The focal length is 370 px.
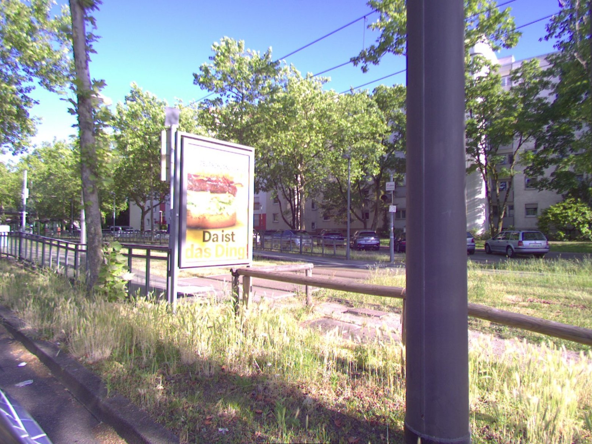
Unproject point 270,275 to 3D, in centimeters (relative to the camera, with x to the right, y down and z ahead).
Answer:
(-77, 157, 1109)

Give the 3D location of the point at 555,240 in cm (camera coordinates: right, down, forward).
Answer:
(2279, 157, 3214)

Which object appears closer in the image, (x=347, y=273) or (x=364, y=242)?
(x=347, y=273)

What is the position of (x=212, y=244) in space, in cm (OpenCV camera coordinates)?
(-129, 34, 571)

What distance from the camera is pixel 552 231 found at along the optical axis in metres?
36.3

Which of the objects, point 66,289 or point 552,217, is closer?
point 66,289

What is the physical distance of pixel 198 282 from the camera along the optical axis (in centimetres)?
968

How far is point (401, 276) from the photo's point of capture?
10446mm

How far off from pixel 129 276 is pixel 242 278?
17.0 ft

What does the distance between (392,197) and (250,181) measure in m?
42.5

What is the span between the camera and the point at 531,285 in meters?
8.94

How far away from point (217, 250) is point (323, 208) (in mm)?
40781

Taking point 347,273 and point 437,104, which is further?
point 347,273

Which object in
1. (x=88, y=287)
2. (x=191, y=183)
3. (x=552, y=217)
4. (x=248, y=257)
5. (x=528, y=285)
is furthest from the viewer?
(x=552, y=217)

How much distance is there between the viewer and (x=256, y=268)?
16.7ft

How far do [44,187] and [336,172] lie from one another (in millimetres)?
40789

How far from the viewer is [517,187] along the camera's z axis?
1506 inches

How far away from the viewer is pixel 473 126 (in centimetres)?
198

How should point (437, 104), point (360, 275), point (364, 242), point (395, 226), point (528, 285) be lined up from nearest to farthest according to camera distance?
point (437, 104) < point (528, 285) < point (360, 275) < point (364, 242) < point (395, 226)

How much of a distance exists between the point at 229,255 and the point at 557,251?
24.0m

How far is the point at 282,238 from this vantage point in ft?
63.1

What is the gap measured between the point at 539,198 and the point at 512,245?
22.4 meters

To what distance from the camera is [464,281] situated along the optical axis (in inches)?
379
